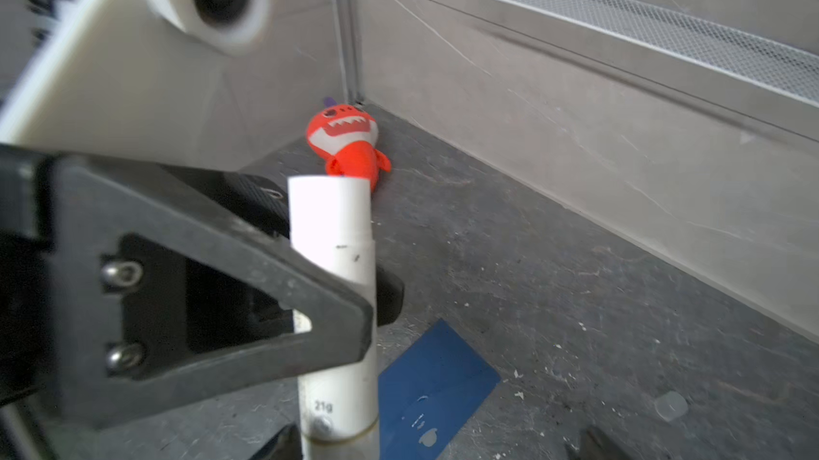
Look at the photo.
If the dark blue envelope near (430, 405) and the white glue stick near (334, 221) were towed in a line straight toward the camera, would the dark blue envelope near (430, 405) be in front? no
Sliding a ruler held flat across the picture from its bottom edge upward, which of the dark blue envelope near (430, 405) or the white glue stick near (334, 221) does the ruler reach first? the dark blue envelope
